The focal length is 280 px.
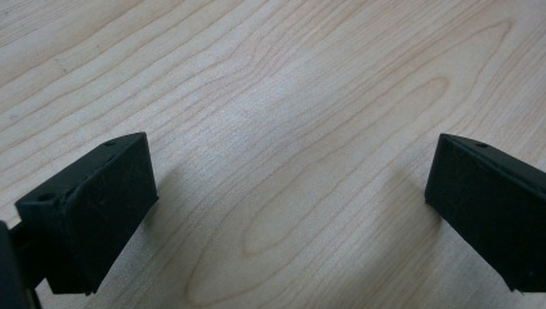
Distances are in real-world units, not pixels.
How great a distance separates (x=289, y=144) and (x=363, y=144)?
0.028 metres

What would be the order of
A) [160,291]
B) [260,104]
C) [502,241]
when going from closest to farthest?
[502,241] < [160,291] < [260,104]

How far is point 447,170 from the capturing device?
76 millimetres

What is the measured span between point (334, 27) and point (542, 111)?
3.51 inches

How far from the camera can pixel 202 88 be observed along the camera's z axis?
0.111 meters

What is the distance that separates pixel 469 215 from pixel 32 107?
0.494 feet

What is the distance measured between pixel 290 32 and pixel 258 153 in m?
0.058

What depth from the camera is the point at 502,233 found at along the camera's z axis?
62 mm

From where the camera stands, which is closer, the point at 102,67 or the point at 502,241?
the point at 502,241

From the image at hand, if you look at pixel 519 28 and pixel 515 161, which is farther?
pixel 519 28

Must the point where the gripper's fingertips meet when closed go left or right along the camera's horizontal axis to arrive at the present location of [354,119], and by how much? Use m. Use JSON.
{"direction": "right", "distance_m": 0.027}

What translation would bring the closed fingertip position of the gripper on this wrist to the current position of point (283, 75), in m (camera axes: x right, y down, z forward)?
(0.000, -0.028, 0.006)

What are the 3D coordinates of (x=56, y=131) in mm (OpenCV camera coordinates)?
(-81, -8, 103)

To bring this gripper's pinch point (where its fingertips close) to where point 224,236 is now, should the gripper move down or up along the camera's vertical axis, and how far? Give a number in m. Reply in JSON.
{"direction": "down", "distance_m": 0.031}

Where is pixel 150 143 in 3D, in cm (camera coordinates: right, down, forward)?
(-4.5, -0.4, 10.2)

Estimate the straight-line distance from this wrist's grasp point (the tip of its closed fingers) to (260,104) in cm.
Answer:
1.7

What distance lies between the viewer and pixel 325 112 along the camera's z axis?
0.353 feet

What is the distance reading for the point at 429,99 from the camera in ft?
0.362

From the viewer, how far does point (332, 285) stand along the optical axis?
8.5cm

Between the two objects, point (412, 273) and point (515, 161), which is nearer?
point (515, 161)

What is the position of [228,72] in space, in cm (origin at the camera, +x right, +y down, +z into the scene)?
(-1.8, -3.3, 11.4)

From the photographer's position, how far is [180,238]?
0.090 m

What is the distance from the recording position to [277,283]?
0.085m

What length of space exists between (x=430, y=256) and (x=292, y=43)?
96mm

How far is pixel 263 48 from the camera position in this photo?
11.9cm

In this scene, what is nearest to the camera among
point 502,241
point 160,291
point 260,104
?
point 502,241

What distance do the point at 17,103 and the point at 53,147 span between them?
26 millimetres
